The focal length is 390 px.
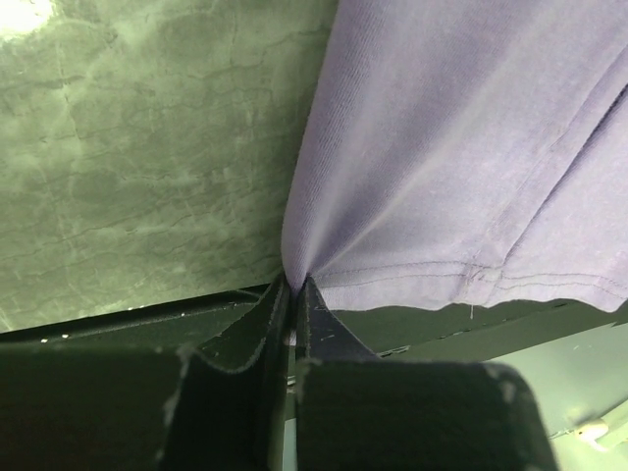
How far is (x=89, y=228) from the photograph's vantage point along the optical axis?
0.364 ft

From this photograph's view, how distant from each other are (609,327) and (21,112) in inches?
15.82

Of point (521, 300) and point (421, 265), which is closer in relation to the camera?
point (421, 265)

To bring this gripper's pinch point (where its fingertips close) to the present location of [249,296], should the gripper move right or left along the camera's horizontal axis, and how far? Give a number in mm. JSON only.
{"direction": "left", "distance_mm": 19}

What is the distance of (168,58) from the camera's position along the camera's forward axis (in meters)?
0.09

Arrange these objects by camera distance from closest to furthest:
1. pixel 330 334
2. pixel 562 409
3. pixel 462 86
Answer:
pixel 330 334 < pixel 462 86 < pixel 562 409

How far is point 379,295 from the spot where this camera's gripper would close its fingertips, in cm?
4.2

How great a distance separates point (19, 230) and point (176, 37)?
0.07 metres

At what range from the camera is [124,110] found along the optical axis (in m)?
0.09

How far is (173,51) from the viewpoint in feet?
0.28

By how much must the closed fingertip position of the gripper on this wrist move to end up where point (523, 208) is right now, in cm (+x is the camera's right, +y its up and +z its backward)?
(9.4, 3.0, -0.9)

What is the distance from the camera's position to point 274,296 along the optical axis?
0.386ft

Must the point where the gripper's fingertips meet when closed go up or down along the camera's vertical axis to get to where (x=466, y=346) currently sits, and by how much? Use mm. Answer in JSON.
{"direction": "down", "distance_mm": 52}

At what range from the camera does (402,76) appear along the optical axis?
0.10 metres

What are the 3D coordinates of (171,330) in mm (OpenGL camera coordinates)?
(-55, -36, -150)

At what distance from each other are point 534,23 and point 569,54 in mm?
22

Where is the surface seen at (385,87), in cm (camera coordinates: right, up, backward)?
(2.0, 4.1, -10.3)

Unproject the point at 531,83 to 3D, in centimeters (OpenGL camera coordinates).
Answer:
(6.9, 4.9, -12.0)

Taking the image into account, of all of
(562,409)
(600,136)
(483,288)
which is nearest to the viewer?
(600,136)

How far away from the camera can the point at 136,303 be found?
13.7 centimetres

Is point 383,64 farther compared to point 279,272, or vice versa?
point 279,272

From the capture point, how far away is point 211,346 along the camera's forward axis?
80 mm

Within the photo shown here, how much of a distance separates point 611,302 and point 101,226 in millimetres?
285

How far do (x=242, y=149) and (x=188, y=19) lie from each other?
0.04m

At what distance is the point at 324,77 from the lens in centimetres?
9.9

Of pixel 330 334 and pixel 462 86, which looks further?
pixel 462 86

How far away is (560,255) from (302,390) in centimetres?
20.6
